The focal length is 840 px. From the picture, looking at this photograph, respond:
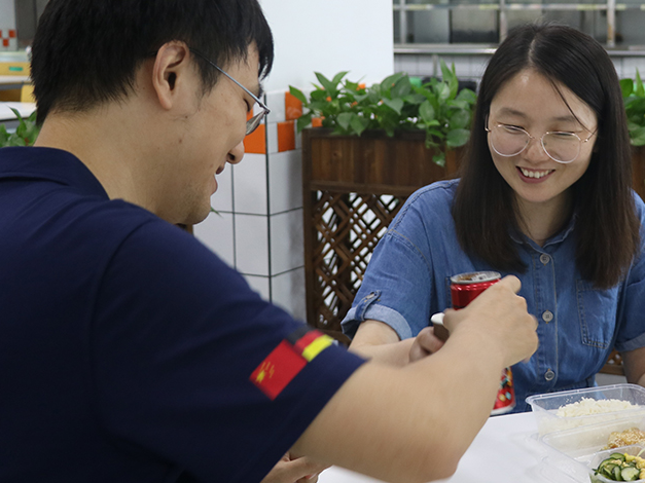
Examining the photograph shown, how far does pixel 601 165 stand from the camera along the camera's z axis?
169 cm

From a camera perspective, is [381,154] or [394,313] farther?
[381,154]

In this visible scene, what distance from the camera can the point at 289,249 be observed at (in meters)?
3.62

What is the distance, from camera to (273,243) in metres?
3.53

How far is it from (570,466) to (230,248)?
2553mm

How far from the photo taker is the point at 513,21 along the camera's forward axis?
8.70 m

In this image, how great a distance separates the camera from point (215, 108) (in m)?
0.89

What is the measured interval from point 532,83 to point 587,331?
19.9 inches

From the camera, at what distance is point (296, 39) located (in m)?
3.70

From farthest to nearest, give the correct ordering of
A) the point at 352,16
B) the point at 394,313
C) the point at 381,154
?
the point at 352,16 → the point at 381,154 → the point at 394,313

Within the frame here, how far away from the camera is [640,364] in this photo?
175 centimetres

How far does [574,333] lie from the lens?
5.46 ft

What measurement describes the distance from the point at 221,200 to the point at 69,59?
278cm

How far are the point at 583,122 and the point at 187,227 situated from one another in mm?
2141

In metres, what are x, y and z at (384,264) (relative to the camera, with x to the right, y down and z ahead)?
(0.13, 0.05, 1.70)

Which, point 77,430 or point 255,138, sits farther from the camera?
point 255,138

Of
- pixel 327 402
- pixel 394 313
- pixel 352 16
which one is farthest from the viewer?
pixel 352 16

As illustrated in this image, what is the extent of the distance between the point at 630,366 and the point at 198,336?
4.42 feet

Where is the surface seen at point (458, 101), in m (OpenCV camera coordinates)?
(0.51, -0.53, 3.13)

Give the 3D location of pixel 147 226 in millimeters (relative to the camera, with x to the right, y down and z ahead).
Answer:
(-150, -13, 730)

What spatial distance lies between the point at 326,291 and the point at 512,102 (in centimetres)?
217

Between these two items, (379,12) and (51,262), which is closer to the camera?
(51,262)

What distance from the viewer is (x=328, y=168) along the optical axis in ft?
11.4
